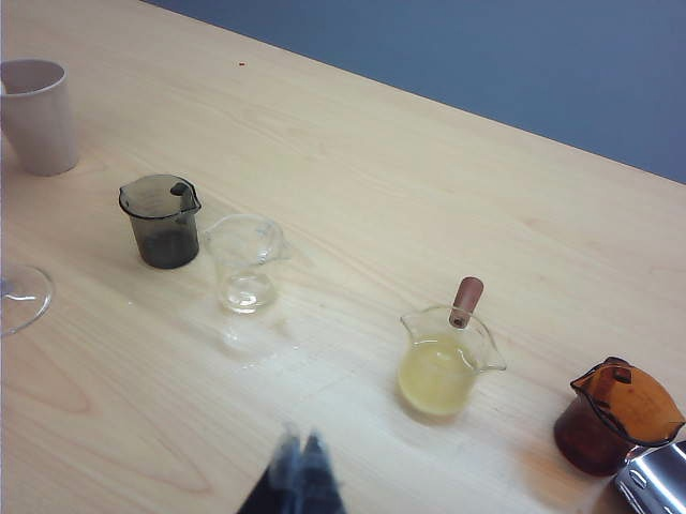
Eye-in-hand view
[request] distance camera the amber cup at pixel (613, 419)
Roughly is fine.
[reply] roughly 315 mm
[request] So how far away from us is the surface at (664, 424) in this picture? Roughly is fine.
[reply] roughly 308 mm
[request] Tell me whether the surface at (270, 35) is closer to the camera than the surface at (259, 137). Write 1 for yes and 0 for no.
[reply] 0
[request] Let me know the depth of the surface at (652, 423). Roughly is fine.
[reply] roughly 311 mm
